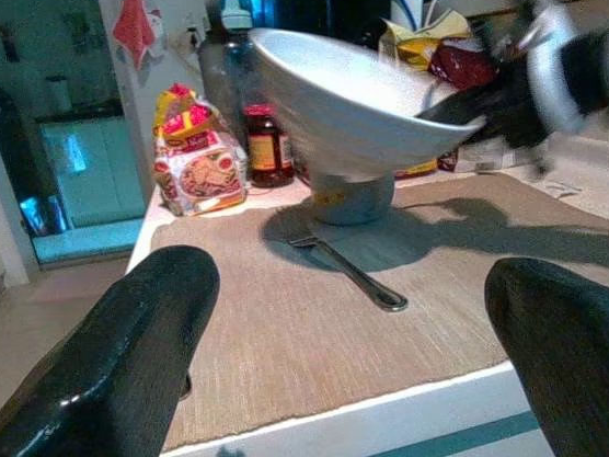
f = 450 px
Query: Which has more distance from the camera: the jar seen at column 269, row 147 or the grey mug seen at column 347, row 198?
Result: jar
Query: The spot at pixel column 226, row 410 — depth? Answer in cm. Digits only.
Result: 22.1
Query: how far the spot at pixel column 263, row 237 from the snack bag seen at column 197, row 163
Answer in cm. Digits only.
Result: 13.8
Query: distance the spot at pixel column 251, row 229 and the grey mug seen at column 347, row 198
Answer in cm. Digits only.
Result: 10.4
Query: Can you see whether the spot at pixel column 371, row 404 or the snack bag seen at column 197, row 163 is farther from the camera?
Result: snack bag seen at column 197, row 163
